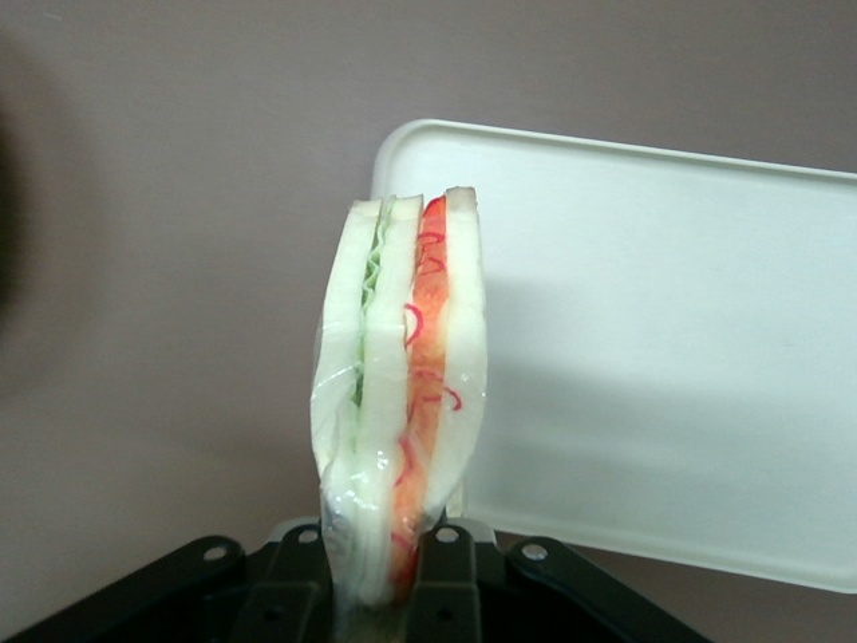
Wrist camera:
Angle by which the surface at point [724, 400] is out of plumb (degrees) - 89°
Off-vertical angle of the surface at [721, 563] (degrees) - 90°
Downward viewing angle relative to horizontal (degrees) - 81°
